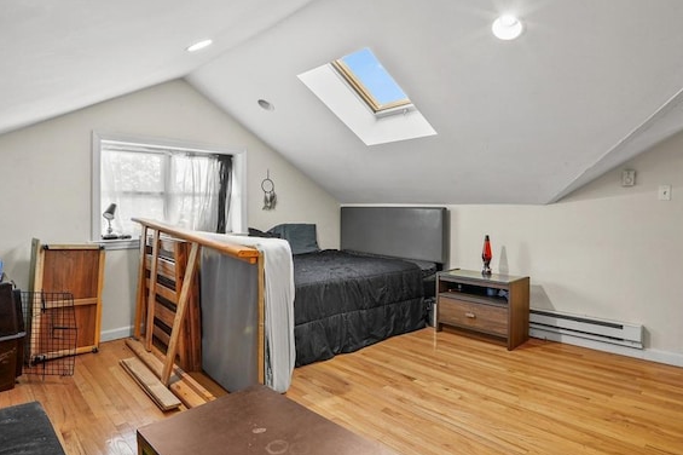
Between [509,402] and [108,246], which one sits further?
[108,246]

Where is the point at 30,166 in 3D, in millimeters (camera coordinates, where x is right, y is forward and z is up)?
(-2482, 3396, 490)

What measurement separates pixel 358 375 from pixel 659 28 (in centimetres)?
264

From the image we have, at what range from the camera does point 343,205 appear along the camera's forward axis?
18.2ft

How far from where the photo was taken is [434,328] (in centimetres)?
417

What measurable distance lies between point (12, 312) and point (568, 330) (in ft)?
13.7

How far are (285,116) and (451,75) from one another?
6.10 ft

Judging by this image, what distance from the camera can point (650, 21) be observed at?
6.47 ft

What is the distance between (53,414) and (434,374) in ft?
7.76

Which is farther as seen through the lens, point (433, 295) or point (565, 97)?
point (433, 295)

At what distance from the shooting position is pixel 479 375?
3005 mm

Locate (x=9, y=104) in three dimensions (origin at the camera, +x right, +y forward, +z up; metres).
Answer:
(-1.65, 2.10, 0.61)

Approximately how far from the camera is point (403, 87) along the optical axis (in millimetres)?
3046

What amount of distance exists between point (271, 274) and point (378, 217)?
2.80 meters

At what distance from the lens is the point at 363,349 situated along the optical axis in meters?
3.57

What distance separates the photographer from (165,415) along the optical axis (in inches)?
95.8

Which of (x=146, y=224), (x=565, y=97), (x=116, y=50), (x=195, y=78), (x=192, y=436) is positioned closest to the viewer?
(x=192, y=436)

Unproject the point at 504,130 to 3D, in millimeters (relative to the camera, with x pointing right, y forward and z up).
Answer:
(1182, 3042, 705)

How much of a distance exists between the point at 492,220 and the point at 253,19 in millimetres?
2863

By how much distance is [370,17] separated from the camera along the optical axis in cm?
260

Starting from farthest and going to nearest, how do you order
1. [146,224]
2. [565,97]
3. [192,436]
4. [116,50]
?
[146,224] → [565,97] → [116,50] → [192,436]

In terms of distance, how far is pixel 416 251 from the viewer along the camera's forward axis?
4.60m
